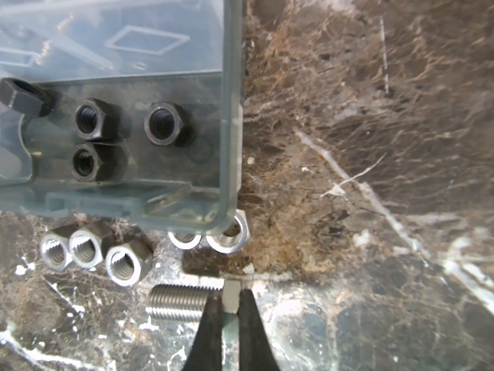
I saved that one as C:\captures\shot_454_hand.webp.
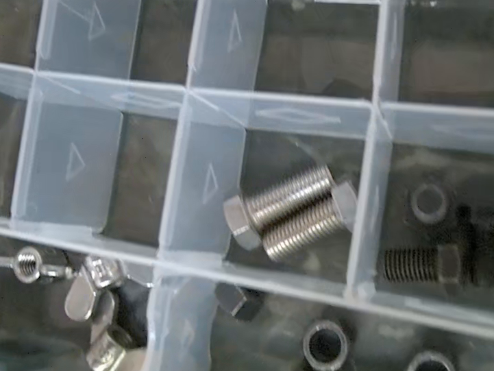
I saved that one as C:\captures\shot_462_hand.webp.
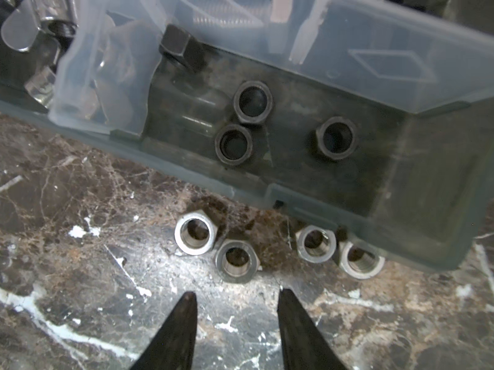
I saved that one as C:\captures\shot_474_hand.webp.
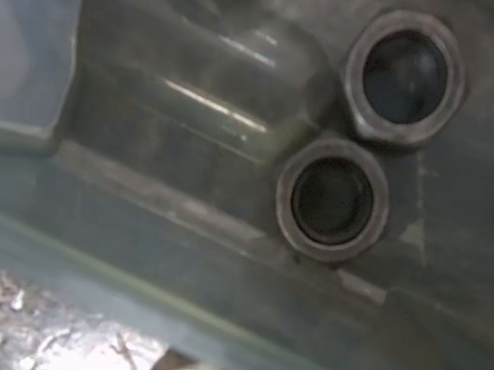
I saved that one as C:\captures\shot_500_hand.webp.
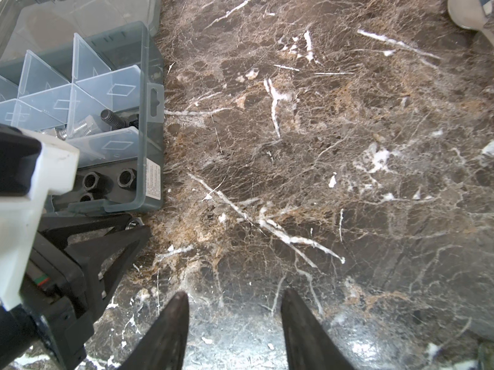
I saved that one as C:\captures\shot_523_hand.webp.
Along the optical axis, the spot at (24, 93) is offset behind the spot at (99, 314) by 6 cm.
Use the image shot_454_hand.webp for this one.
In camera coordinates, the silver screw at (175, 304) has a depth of 11 cm.
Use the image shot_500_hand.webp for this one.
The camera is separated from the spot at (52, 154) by 9 cm.
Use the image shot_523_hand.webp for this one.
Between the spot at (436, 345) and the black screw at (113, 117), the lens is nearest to the spot at (436, 345).
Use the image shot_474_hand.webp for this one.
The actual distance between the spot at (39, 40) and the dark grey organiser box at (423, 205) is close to 21 cm.
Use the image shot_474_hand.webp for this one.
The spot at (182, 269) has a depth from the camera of 13 cm.
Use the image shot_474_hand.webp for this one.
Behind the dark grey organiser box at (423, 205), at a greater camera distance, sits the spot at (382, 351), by 4 cm.
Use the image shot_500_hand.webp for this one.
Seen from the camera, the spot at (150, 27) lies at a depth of 9 cm.
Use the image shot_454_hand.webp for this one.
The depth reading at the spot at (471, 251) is 11 cm.
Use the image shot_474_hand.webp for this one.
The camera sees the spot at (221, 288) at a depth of 13 cm.
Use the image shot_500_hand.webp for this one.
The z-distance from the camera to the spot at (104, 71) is 9 cm.
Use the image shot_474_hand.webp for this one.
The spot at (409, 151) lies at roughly 11 cm from the camera.
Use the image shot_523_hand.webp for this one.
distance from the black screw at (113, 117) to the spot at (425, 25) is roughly 35 cm
